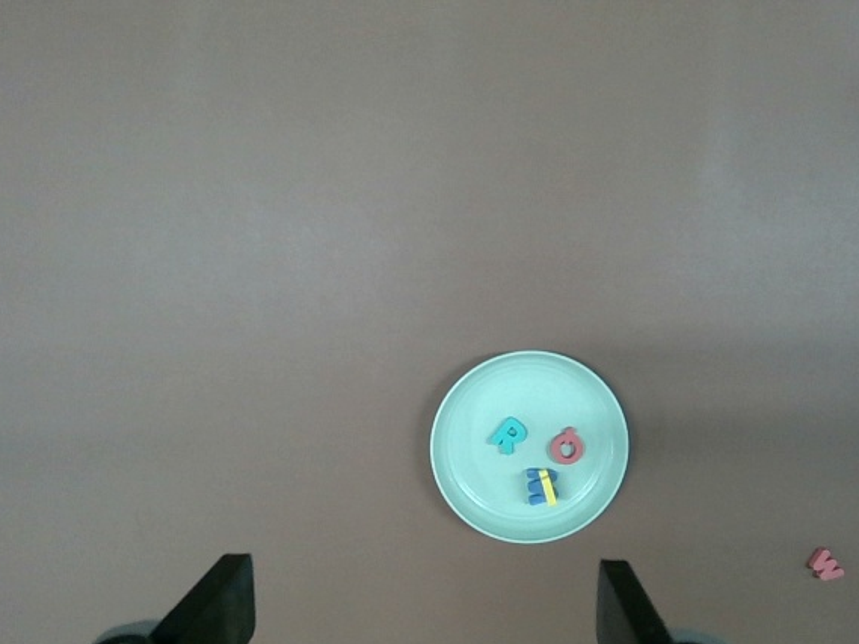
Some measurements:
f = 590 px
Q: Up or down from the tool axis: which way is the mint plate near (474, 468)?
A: down
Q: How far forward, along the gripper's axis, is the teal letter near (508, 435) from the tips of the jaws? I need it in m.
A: approximately 0.436 metres
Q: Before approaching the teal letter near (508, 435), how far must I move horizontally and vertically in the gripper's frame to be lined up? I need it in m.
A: right 0.055 metres, then down 0.045 metres
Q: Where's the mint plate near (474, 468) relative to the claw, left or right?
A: right
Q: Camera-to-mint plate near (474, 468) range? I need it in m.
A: approximately 0.611 metres
